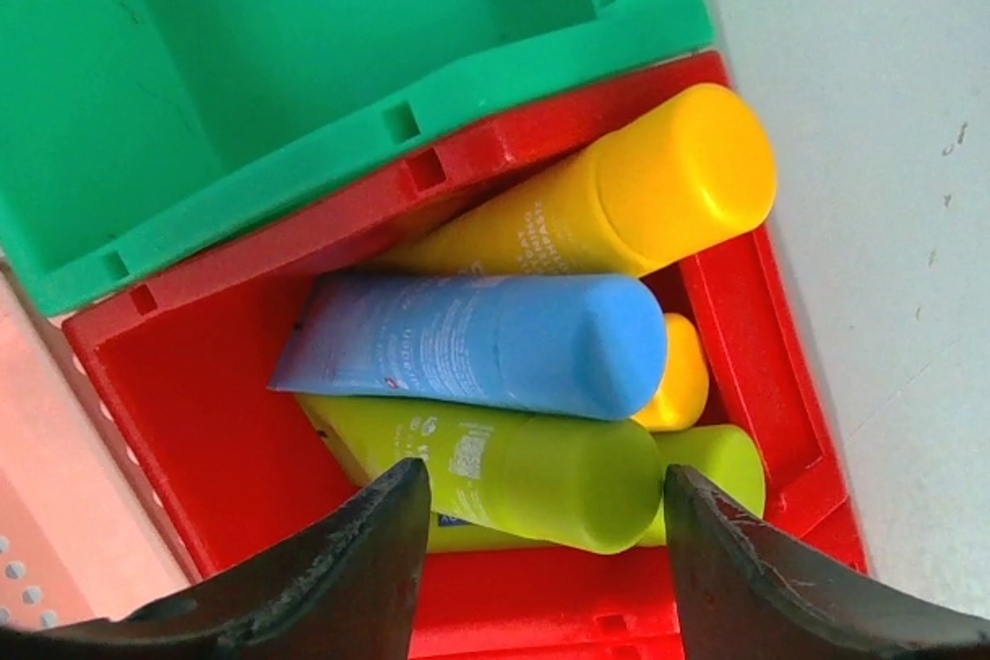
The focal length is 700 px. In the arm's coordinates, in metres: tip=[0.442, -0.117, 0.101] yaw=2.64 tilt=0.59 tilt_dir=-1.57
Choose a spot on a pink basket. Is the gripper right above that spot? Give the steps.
Pink basket: pixel (8, 534)
Spot straight below the gripper: (544, 479)
Gap right in the image ~ -0.304 m
Gap up in the image ~ -0.114 m
Image right, in the arm's axes = (cos(yaw), sin(yaw)) = (cos(2.64), sin(2.64)) = (-0.877, 0.481)
Image up, in the arm's axes = (-sin(yaw), cos(yaw)) = (-0.481, -0.877)
Move = gap right * image right + gap up * image up = -0.304 * (-0.877, 0.481) + (-0.114) * (-0.481, -0.877) = (0.321, -0.046) m
Goal = tip + move = (0.442, -0.117) + (0.321, -0.046) = (0.763, -0.163) m
Length of the move = sqrt(0.321**2 + (-0.046)**2) = 0.324 m
Lined up (within 0.02 m)? 0.324 >= 0.02, so no
